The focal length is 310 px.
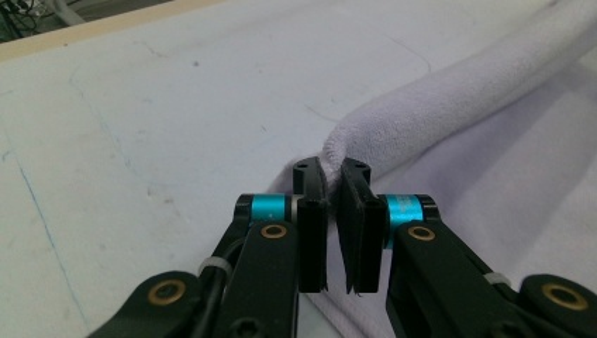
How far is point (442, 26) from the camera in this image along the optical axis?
0.36 metres

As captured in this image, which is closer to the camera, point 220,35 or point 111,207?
point 111,207

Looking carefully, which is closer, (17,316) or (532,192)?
(17,316)

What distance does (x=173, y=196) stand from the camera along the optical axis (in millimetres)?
187

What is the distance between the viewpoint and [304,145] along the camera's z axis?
219 millimetres

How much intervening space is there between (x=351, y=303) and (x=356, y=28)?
29.1 cm

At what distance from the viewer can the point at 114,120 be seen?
8.76 inches

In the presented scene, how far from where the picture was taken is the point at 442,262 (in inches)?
2.38

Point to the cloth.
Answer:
(394, 119)

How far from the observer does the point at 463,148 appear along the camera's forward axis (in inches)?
8.42

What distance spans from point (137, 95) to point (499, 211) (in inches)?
10.81

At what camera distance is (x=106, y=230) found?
170 mm

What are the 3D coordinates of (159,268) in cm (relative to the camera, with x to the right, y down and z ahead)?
(-7.3, 5.2, 15.9)

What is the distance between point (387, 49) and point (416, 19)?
0.306ft

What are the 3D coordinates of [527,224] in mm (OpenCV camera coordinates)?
(143, 35, 190)

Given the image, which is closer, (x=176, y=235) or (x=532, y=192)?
(x=176, y=235)

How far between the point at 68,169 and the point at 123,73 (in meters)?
0.10

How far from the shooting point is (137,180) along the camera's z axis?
7.54 inches
